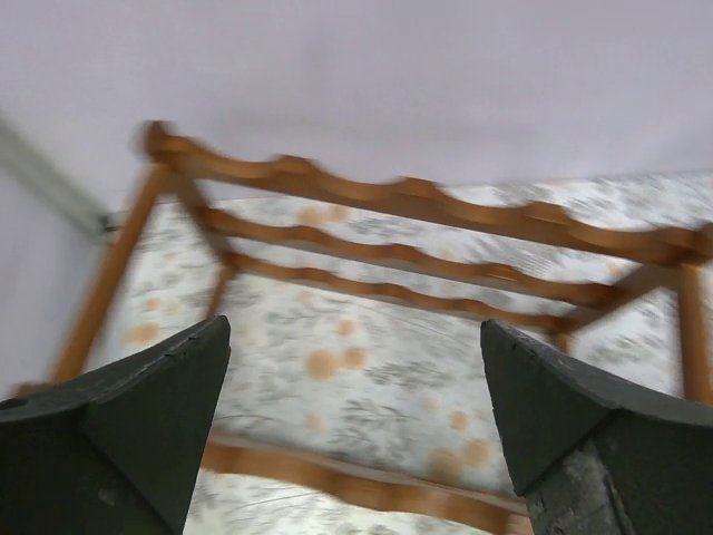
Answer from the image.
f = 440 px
Between point 65,31 and point 157,379, what's closest to the camera? Answer in a sentence. I'd say point 157,379.
Between point 309,78 and point 343,194, what's closest to the camera? Answer in a sentence. I'd say point 343,194.
Between point 291,505 and point 52,88, what's closest to the camera? Answer in a sentence. I'd say point 52,88.
Camera distance of point 202,198? Round it. Answer in a sentence. I'd say 41 centimetres.
Distance, point 65,31 to point 343,194? Round it. Tell me briefly. Roughly 27 centimetres in a straight line.
